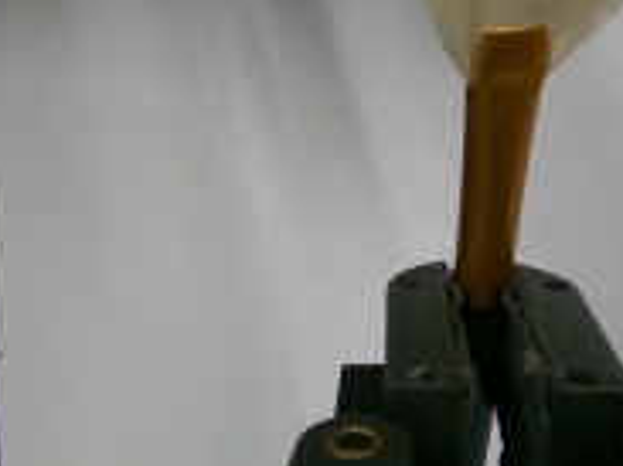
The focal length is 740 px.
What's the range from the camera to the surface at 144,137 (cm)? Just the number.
28.8
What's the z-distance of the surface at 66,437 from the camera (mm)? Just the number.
237
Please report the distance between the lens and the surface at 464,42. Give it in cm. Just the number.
8.5
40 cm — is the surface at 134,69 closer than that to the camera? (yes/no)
Yes.
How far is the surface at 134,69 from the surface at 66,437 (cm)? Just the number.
14.5
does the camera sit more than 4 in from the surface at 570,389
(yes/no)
No.
